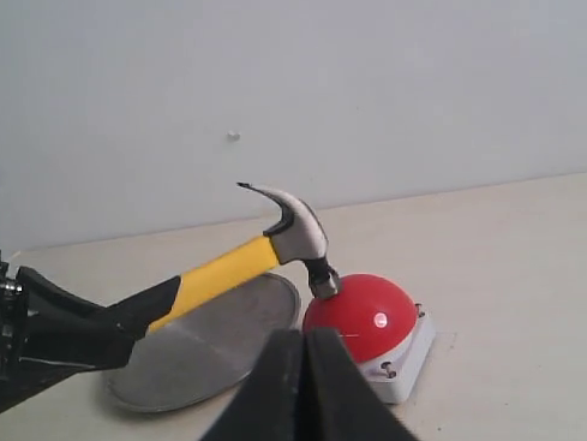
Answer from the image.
The straight-line distance between the silver plate @ x=209, y=345 and point x=40, y=45 is 531 millimetres.
The camera is separated from the silver plate @ x=209, y=345 by 586 millimetres.
Looking at point x=346, y=142 and point x=423, y=236, what sits nearer the lens is point x=423, y=236.
From the lens, point x=367, y=321 is about 436 millimetres away.
The distance between the lens and point x=387, y=111 is 701 millimetres.
In the real scene, point x=346, y=142 and point x=71, y=108 are separated by 429 millimetres, point to point.
